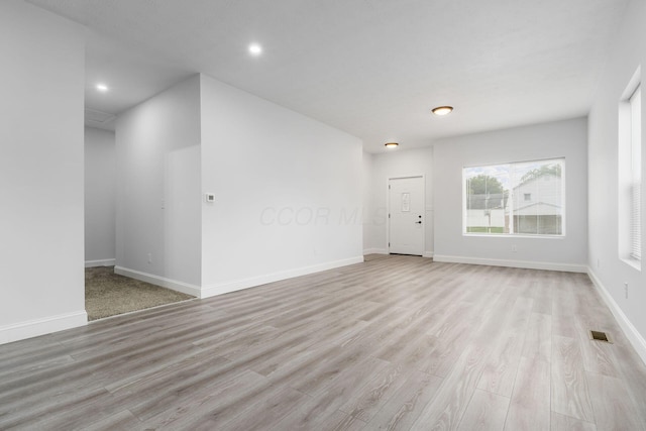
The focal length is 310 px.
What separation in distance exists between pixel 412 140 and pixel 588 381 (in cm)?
633

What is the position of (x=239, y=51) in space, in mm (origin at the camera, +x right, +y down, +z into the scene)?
(-946, -1857, 3506)

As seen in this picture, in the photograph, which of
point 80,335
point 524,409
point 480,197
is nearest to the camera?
point 524,409

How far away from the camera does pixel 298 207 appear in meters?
5.57

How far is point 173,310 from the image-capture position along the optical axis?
3.46 metres

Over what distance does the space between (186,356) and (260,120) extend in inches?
142

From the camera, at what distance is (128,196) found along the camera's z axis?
5320 millimetres

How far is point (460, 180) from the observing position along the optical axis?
7.13 metres

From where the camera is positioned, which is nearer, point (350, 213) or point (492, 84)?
point (492, 84)

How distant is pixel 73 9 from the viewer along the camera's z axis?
2789mm

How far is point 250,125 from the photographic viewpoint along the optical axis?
4695 mm

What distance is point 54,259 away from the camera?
2797 millimetres

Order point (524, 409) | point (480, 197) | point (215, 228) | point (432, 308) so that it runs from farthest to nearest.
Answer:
1. point (480, 197)
2. point (215, 228)
3. point (432, 308)
4. point (524, 409)

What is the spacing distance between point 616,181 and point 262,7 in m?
3.95

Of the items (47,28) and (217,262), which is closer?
(47,28)

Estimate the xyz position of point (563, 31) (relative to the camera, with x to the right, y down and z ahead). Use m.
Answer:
(2.42, -1.85, 3.10)

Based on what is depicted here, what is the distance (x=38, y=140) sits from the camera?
273 centimetres

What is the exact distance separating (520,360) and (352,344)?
121 cm

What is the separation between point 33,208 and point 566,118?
804cm

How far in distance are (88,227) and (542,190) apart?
9.48 m

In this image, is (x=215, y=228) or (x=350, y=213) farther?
(x=350, y=213)

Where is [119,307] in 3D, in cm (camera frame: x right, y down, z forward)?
(-231, 104, 351)

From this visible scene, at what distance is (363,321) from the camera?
3.06 metres
